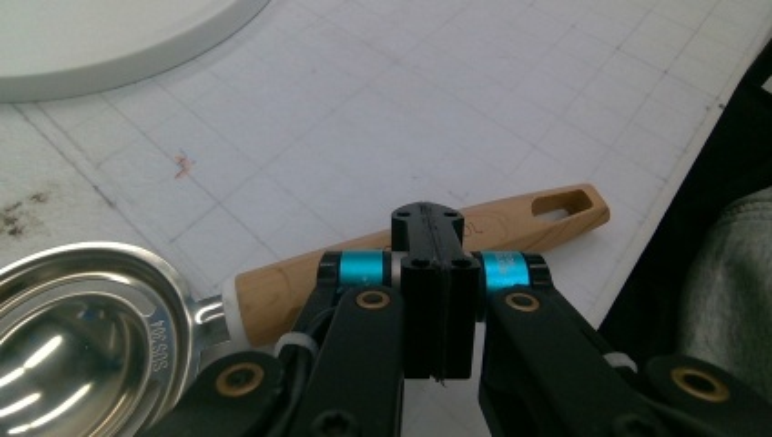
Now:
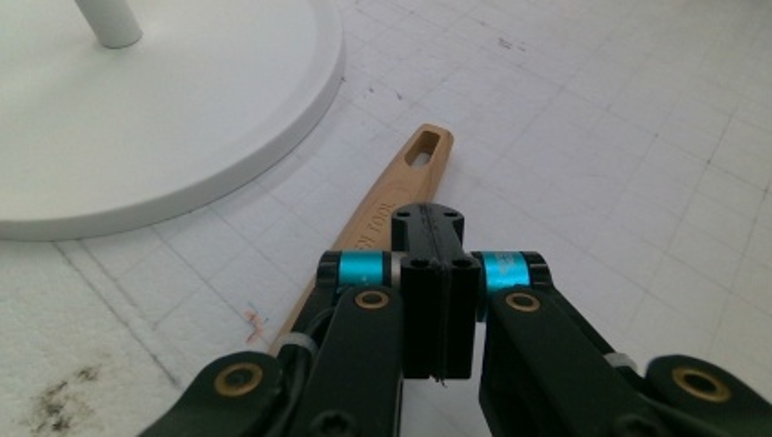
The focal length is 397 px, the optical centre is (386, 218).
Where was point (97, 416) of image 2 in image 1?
[45, 226]
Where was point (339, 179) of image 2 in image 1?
[270, 58]
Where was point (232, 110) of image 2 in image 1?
out of view
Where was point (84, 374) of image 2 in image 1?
[36, 197]
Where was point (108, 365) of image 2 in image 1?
[56, 192]
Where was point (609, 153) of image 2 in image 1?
[524, 40]
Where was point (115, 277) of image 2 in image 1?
[66, 130]
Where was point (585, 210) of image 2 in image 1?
[492, 84]
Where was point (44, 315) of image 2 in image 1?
[3, 157]
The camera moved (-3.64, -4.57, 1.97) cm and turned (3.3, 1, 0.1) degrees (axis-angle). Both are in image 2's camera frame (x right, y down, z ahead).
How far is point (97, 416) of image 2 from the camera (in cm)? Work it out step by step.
In image 1: (45, 226)
Lens distortion: small
Without the rotation = (45, 226) rotated by (-3.3, -1, -0.1) degrees = (32, 250)
Disparity in y = 250 - 416 = -166 px
Pixels from centre = 250 - 218 = 32 px
Depth = (focal length × move down - pixels from centre × move ahead) / disparity = (397 × (-4.57) - 32 × 1.97) / (-166) = (-1814.29 - 63.04) / (-166) = -1877.33 / (-166) = 11.3 cm
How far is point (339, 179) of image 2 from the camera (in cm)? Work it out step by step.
In image 1: (270, 58)
Lens distortion: small
Without the rotation = (270, 58) rotated by (-3.3, -1, -0.1) degrees = (265, 83)
Disparity in y = 83 - 179 = -96 px
Pixels from centre = 83 - 218 = -135 px
Depth = (focal length × move down - pixels from centre × move ahead) / disparity = (397 × (-4.57) - (-135) × 1.97) / (-96) = (-1814.29 - (-265.95)) / (-96) = -1548.34 / (-96) = 16.1 cm
